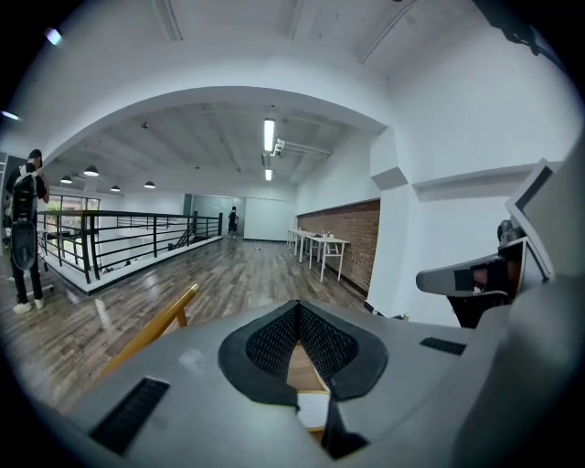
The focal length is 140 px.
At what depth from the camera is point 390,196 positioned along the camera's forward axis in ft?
4.280

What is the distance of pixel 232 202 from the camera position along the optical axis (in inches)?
201.96

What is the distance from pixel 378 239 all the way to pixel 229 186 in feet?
17.246

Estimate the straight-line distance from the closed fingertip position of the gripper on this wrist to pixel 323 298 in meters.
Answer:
1.870

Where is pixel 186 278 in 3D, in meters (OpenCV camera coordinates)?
(-1.715, 0.718, 1.808)

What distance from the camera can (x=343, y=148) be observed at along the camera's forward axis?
2.402 m

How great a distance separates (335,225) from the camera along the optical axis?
290.1cm

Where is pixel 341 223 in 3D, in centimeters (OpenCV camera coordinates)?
(92.1, -19.2, 268.5)

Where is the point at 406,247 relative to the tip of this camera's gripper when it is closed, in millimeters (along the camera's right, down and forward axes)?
(1036, 80, 987)

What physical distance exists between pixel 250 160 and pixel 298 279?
4.311 metres

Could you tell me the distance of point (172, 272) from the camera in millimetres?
1858

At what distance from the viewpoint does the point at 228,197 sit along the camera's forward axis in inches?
198.86

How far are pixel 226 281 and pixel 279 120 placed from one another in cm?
304.7

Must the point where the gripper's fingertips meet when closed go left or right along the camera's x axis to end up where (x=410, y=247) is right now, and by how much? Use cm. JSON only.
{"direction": "right", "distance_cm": 109.1}

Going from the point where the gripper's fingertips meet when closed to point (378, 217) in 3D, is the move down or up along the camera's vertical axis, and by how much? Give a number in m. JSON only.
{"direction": "up", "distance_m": 0.272}

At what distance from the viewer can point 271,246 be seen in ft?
17.548

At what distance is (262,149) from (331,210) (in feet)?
9.093

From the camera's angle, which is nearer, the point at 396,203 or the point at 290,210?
the point at 396,203

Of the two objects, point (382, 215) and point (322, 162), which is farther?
point (322, 162)

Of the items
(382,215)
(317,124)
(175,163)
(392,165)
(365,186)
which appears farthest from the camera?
(175,163)

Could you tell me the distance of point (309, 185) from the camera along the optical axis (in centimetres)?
448.2

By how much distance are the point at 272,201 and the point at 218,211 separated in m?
2.232

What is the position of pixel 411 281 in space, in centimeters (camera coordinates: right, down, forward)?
(116.0, 48.9, 109.7)

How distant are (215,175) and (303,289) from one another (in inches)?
203.94

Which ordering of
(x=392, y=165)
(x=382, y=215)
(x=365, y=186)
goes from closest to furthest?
(x=392, y=165) → (x=382, y=215) → (x=365, y=186)

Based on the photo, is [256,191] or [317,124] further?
[256,191]

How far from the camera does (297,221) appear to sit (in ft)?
19.565
